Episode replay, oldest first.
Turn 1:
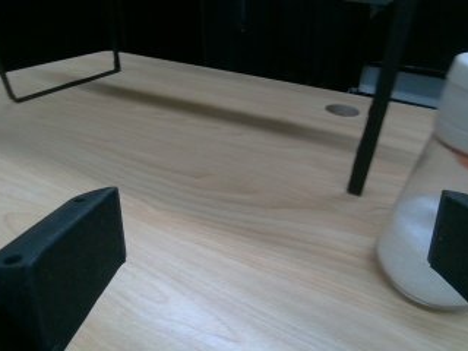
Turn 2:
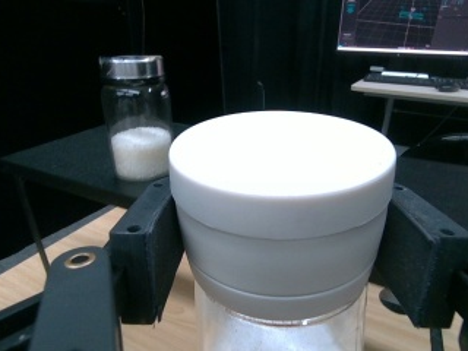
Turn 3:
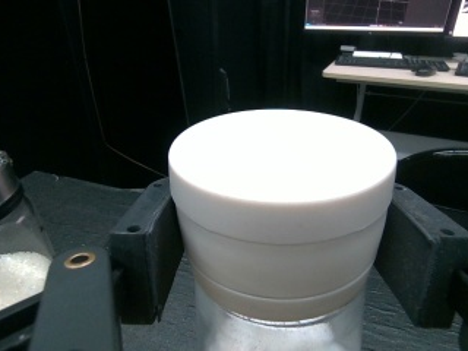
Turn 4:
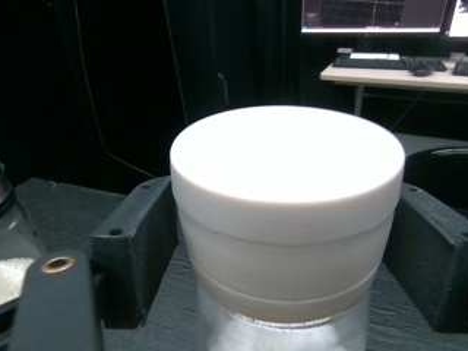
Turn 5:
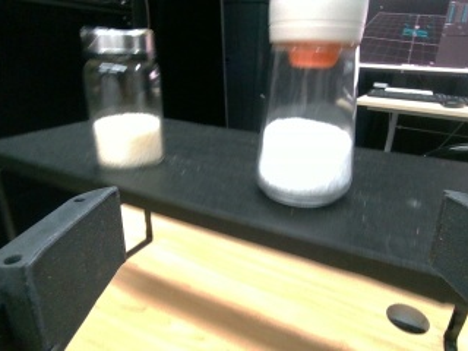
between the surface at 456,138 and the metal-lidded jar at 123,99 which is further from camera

the surface at 456,138

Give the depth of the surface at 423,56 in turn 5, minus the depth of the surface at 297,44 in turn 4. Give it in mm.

-264 mm

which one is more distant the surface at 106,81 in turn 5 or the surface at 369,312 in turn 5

the surface at 369,312 in turn 5

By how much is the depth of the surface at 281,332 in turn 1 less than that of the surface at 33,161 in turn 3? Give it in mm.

1040 mm

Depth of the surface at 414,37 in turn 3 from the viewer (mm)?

1588 mm

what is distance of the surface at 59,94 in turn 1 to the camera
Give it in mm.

516 mm

